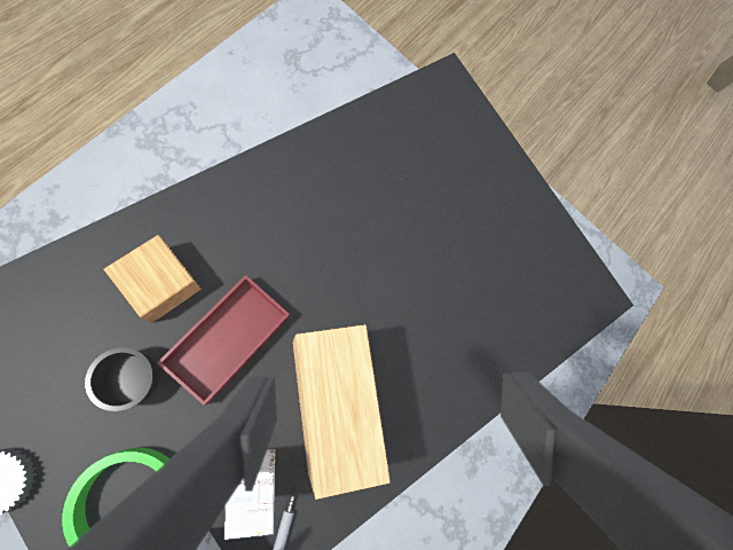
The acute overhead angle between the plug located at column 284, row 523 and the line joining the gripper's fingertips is 74 deg.
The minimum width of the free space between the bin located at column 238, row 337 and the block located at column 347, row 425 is 0.02 meters.
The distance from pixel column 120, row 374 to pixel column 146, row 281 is 0.09 meters.
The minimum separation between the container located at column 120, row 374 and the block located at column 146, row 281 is 0.03 meters.
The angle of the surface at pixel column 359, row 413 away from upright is 90 deg.
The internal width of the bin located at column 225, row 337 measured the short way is 0.05 meters.
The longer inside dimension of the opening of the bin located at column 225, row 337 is 0.11 meters.
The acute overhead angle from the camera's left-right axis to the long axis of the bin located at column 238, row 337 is 49 deg.
